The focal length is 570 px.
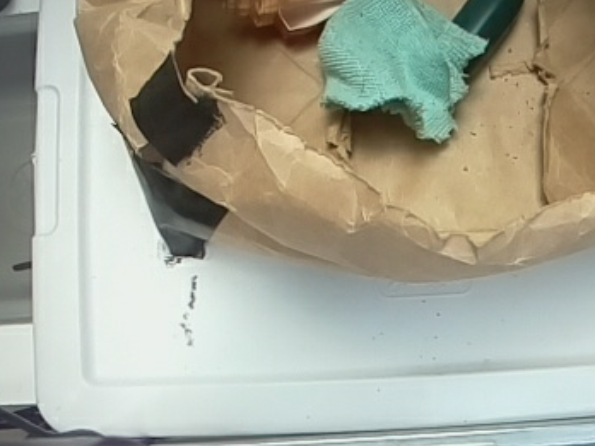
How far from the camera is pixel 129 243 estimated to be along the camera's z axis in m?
0.308

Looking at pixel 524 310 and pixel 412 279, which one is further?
pixel 524 310

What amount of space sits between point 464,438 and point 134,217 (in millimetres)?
206

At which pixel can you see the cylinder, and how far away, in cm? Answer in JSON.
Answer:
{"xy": [493, 2], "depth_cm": 28.0}

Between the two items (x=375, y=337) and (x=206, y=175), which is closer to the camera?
(x=206, y=175)

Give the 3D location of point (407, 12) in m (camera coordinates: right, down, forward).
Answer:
(0.056, -0.109, 0.295)

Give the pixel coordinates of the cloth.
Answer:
(397, 57)

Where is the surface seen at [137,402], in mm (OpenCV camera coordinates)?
(-83, 92, 293)

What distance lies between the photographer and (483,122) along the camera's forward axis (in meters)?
0.292

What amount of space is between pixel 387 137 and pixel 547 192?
0.283ft

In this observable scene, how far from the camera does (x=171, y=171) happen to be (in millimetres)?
199

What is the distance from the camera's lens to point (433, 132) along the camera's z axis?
0.280 metres

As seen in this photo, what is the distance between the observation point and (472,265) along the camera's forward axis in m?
0.160

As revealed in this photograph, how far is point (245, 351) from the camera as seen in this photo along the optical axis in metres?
0.289

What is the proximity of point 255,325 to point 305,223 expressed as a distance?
12.4 centimetres

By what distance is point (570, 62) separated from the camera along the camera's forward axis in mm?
287

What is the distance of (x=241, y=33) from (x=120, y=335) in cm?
17.3

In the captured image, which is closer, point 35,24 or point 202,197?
point 202,197

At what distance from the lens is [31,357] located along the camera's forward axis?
309mm
